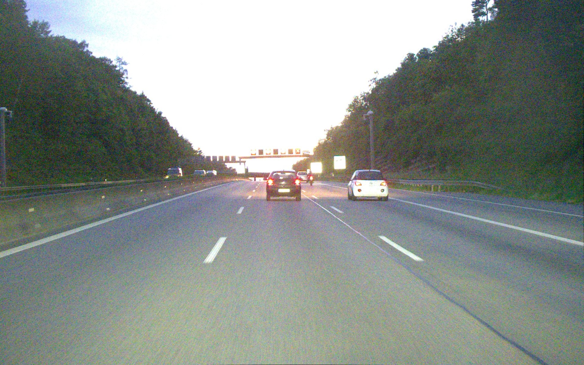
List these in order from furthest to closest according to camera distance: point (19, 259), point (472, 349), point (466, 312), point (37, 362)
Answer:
point (19, 259), point (466, 312), point (472, 349), point (37, 362)

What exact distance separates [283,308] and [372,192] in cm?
3603

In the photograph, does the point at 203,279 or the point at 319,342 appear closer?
the point at 319,342

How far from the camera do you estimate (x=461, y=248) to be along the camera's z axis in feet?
65.0

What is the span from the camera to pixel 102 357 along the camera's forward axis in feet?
27.1

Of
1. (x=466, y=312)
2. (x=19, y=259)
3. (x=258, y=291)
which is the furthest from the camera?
(x=19, y=259)

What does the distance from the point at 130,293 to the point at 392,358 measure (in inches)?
202

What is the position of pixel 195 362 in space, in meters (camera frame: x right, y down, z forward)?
(-0.73, 1.41, 8.06)

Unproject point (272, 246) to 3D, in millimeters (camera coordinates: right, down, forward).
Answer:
(-348, 1288, 20067)

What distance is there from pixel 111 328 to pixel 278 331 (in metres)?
1.58

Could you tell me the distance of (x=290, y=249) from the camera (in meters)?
19.2

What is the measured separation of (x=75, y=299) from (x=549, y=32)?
71.6 meters

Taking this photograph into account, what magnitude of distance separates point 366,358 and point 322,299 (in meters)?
3.68

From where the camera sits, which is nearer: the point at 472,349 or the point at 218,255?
the point at 472,349

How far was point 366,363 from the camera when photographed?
805 centimetres

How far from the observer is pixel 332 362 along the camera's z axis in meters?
8.15

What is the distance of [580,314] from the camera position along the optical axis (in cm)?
1089

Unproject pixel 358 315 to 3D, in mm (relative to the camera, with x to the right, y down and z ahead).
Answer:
(711, 1410, 10832)

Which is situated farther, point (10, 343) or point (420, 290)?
point (420, 290)

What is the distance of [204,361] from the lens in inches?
320

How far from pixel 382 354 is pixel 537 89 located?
73444 mm

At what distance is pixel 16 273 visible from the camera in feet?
49.0

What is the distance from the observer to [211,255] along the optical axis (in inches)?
696
